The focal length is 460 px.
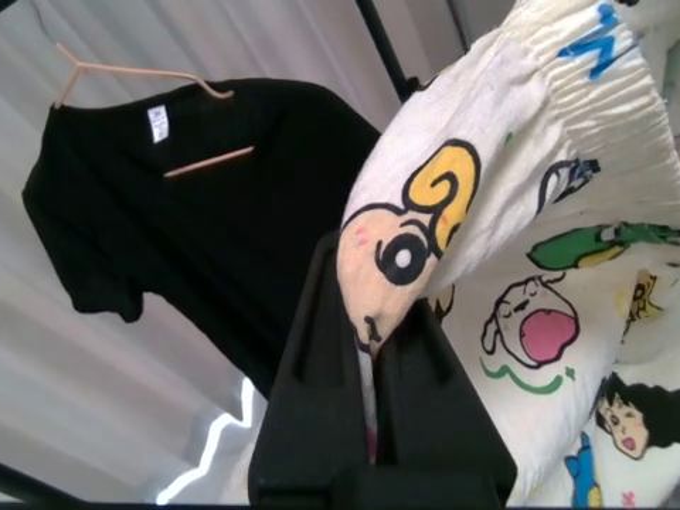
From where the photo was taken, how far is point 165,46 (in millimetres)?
953

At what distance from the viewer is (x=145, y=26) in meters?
0.909

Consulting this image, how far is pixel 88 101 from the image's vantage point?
87.0 centimetres

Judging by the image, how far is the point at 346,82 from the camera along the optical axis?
1.404m

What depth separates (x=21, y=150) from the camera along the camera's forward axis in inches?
30.27

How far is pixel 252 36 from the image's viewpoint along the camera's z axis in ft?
3.684

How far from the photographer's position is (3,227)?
0.768 meters

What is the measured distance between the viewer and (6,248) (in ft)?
2.551
